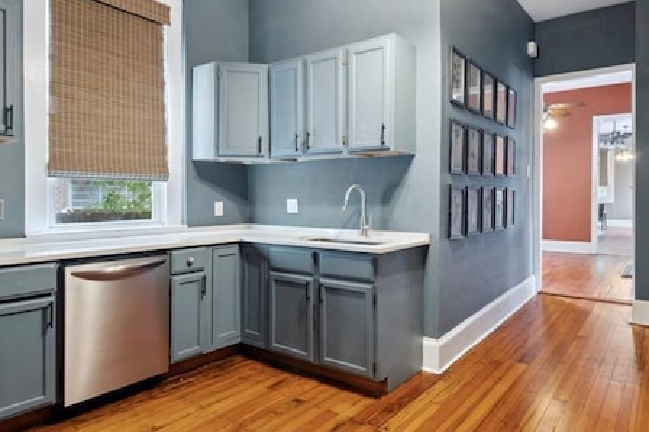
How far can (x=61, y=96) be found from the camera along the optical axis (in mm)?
2842

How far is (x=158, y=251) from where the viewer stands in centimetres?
270

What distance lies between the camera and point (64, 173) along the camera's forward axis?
2.86m

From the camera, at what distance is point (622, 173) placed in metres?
15.0

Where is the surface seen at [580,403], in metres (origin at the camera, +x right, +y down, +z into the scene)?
(1.44, 1.05, 2.47)

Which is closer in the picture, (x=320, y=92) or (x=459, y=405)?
(x=459, y=405)

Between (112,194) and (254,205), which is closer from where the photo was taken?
(112,194)

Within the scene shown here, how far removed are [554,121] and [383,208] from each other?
19.5ft

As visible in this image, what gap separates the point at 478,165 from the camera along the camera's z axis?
3.48 meters

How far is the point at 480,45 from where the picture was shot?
140 inches

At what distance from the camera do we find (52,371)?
2280 mm

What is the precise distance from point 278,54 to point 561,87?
583 centimetres

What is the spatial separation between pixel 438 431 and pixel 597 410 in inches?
36.6

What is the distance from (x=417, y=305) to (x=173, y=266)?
159 cm

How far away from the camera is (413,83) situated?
2.97 meters

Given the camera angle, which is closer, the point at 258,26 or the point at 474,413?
the point at 474,413

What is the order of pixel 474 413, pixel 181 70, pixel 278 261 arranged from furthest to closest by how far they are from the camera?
pixel 181 70, pixel 278 261, pixel 474 413

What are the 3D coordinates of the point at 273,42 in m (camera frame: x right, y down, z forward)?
(-0.44, -1.49, 3.84)

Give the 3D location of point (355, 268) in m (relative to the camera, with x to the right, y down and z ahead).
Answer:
(0.19, 0.31, 2.61)

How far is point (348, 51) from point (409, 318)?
1790 millimetres

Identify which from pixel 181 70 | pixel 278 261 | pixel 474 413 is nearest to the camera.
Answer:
pixel 474 413

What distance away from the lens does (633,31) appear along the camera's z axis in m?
4.32

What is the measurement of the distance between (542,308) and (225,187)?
3.32 m
